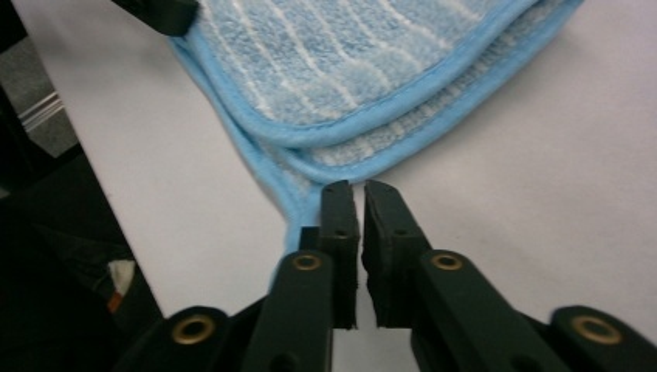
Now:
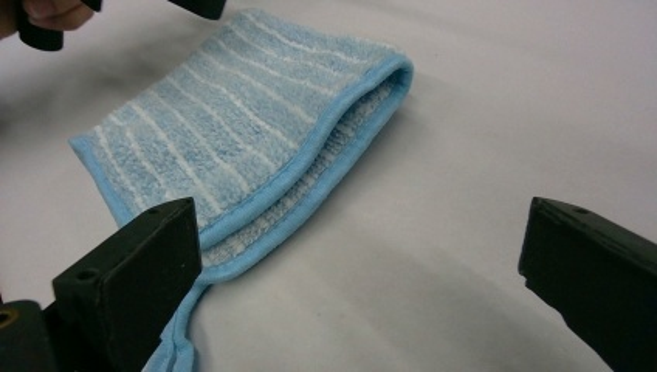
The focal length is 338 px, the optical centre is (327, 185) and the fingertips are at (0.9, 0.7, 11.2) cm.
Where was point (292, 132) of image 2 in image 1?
[444, 30]
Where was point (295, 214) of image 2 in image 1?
[432, 126]
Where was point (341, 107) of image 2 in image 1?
[518, 7]
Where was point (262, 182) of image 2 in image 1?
[406, 80]
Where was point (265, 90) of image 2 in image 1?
out of view
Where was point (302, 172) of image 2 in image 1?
[454, 78]
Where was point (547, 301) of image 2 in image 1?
out of view
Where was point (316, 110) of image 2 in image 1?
[484, 6]
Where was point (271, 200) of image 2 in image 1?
[414, 103]
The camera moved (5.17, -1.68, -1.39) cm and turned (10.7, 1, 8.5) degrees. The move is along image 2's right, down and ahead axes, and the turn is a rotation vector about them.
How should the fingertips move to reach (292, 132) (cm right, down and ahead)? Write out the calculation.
Same point in image 1: (444, 30)
Lens distortion: small
With the camera's turn undone = (444, 30) rotated by (-10.7, -1, -8.5) degrees = (412, 88)
Parallax in x = 412 − 292 = 120 px
Pixels from centre = 412 − 327 = 85 px
Depth = (focal length × move right − pixels from centre × move ahead) ÷ parallax = (338 × 5.17 − 85 × (-1.39)) ÷ 120 = (1747.46 − (-118.15)) ÷ 120 = 1865.61 ÷ 120 = 15.5 cm
Right of the camera = (x − centre x) × depth ÷ focal length = (292 − 327) × 15.5 ÷ 338 = -1.6 cm
Down from the camera = (y − centre y) × depth ÷ focal length = (132 − 185) × 15.5 ÷ 338 = -2.4 cm
Offset = (right, down, depth) − fingertips = (-1.6, -2.4, 15.5) − (0.9, 0.7, 11.2) = (-2.5, -3.1, 4.3) cm
If I closed now, would that point be between the fingertips? no
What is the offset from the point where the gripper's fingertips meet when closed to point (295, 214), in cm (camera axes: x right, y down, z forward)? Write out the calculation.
Same point in image 1: (432, 126)
Lens distortion: small
With the camera's turn undone = (432, 126) rotated by (-10.7, -1, -8.5) degrees = (419, 176)
Parallax in x = 419 − 295 = 124 px
Pixels from centre = 419 − 327 = 92 px
Depth = (focal length × move right − pixels from centre × move ahead) ÷ parallax = (338 × 5.17 − 92 × (-1.39)) ÷ 124 = (1747.46 − (-127.88)) ÷ 124 = 1875.34 ÷ 124 = 15.1 cm
Right of the camera = (x − centre x) × depth ÷ focal length = (295 − 327) × 15.1 ÷ 338 = -1.4 cm
Down from the camera = (y − centre y) × depth ÷ focal length = (214 − 185) × 15.1 ÷ 338 = 1.3 cm
Offset = (right, down, depth) − fingertips = (-1.4, 1.3, 15.1) − (0.9, 0.7, 11.2) = (-2.3, 0.6, 3.9) cm
If I closed now, would that point be between the fingertips? no
